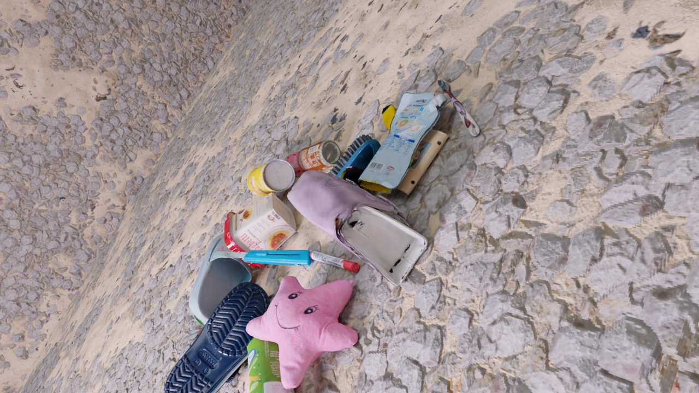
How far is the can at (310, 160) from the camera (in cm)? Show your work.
Opposite edges: (293, 167), (340, 149)
Actual size across the view ≈ 10.9 cm
Size in pixels = √((340 − 293)² + (167 − 149)²) = 50 px
Focal length ≈ 500 px
Distance = focal length × actual size / size in pixels = 500 × 10.9 / 50 = 109.0 cm
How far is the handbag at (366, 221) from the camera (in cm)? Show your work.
Opposite edges: (300, 175), (416, 261)
Actual size across the view ≈ 21.9 cm
Size in pixels = √((416 − 300)² + (261 − 175)²) = 144 px
Distance = focal length × actual size / size in pixels = 500 × 21.9 / 144 = 76.0 cm
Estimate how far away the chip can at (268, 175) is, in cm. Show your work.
Opposite edges: (247, 178), (295, 177)
Actual size across the view ≈ 11.0 cm
Size in pixels = √((295 − 247)² + (178 − 177)²) = 48 px
Distance = focal length × actual size / size in pixels = 500 × 11.0 / 48 = 114.6 cm
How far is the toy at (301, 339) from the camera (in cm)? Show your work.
Opposite edges: (265, 341), (347, 280)
Actual size across the view ≈ 15.9 cm
Size in pixels = √((347 − 265)² + (341 − 280)²) = 102 px
Distance = focal length × actual size / size in pixels = 500 × 15.9 / 102 = 77.9 cm
